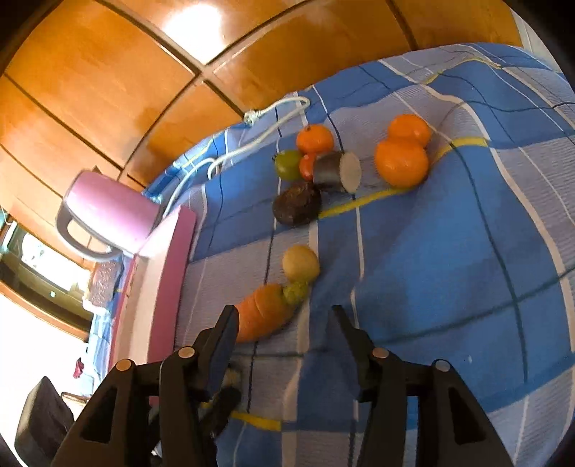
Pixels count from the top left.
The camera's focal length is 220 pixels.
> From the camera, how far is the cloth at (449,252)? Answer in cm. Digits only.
9.8
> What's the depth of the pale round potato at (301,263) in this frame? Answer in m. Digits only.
0.143
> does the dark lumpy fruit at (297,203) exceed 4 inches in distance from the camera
Yep
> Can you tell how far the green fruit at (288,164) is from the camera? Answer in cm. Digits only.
20.6
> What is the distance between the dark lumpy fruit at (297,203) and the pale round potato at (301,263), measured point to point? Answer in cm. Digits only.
5.6
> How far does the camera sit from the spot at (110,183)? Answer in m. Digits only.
0.356
